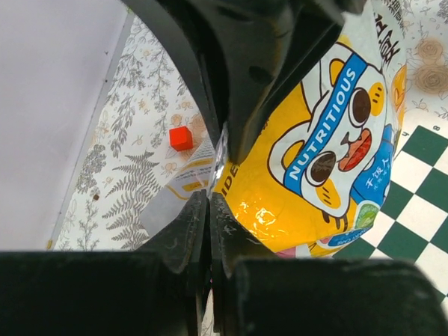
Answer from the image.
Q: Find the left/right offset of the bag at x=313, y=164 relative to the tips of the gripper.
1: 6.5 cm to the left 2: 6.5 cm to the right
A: 2: 6.5 cm to the right
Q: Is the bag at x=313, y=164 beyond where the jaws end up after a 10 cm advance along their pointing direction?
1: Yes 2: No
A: 2: No
